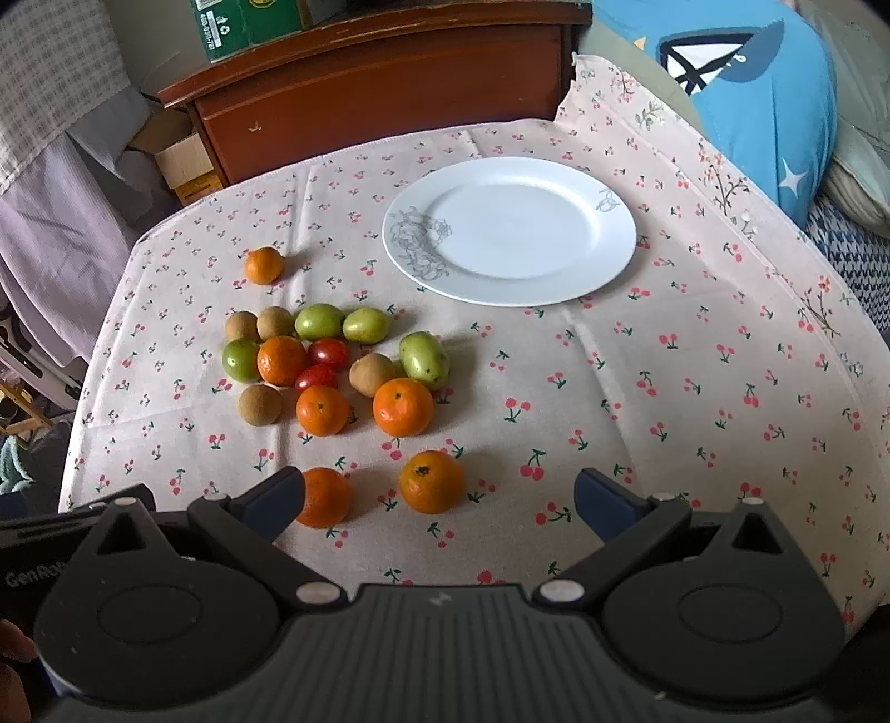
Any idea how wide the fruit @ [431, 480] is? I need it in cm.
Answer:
approximately 3.1 centimetres
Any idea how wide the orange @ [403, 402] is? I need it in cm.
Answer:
approximately 3.3 centimetres
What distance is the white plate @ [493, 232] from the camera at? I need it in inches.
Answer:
approximately 12.6 inches
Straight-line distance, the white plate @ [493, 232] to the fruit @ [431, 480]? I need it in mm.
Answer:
approximately 216 millimetres
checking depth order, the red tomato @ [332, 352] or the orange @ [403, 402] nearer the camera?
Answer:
the orange
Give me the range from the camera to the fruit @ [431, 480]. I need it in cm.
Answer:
approximately 18.8 centimetres
